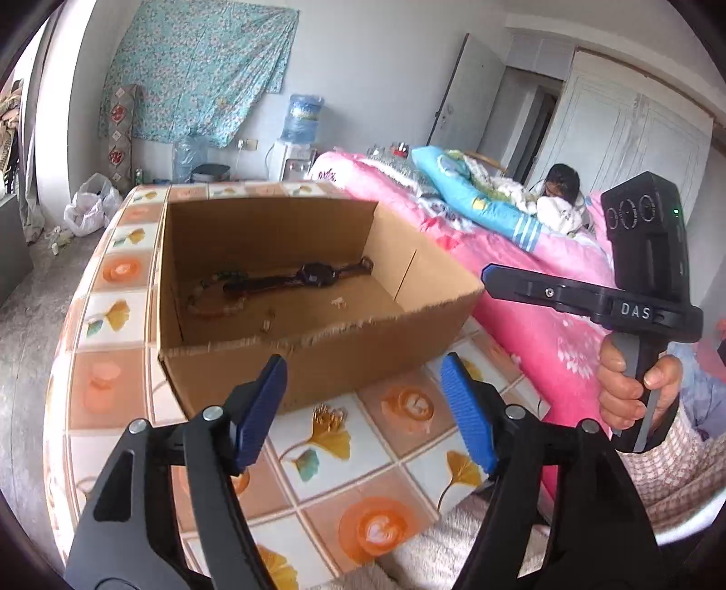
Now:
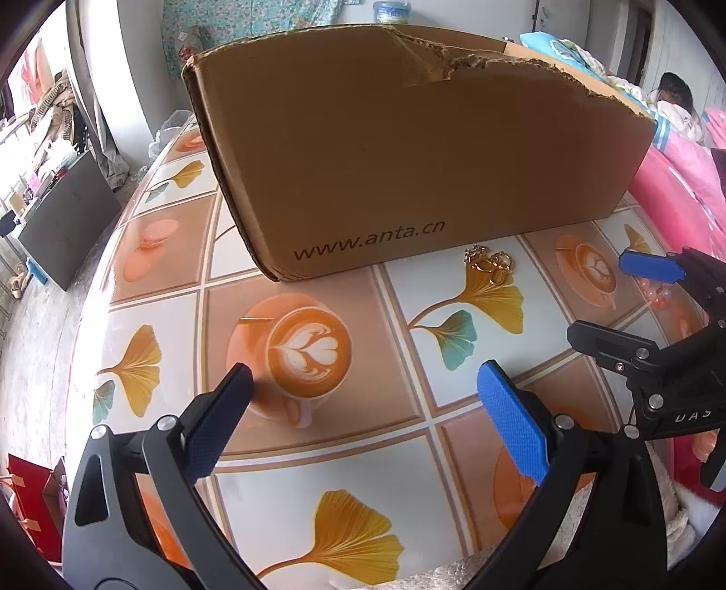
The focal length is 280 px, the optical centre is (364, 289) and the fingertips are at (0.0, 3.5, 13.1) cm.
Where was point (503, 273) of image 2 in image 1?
[337, 423]
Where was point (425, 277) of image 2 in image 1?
[289, 428]
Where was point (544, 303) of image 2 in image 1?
[366, 439]
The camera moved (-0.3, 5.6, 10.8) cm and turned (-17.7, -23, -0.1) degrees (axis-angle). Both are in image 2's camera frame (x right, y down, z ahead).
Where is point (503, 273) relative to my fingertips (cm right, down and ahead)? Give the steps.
Match in image 1: (337, 423)
Lens distortion: too large to triangulate
Depth ≈ 14.8 cm
Right of the camera ≈ 8.0 cm
Down from the camera ≈ -0.9 cm
Offset = (right, down, depth) − fingertips = (8.0, -0.9, 14.8) − (0.0, 3.5, 13.1) = (8.0, -4.4, 1.7) cm
Would closing now pinch that exact spot? no
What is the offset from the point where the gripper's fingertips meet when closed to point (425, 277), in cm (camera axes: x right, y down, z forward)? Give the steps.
Match in image 1: (289, 428)
Lens distortion: too large to triangulate
Depth ≈ 14.7 cm
Right of the camera = (x − centre x) × depth / focal length = (425 − 364) × 14.7 / 280 = 3.2 cm
Down from the camera = (y − centre y) × depth / focal length = (277 − 289) × 14.7 / 280 = -0.6 cm
Offset = (right, down, depth) − fingertips = (3.2, -0.6, 14.7) − (0.0, 3.5, 13.1) = (3.2, -4.1, 1.6) cm
Would closing now pinch that exact spot? no
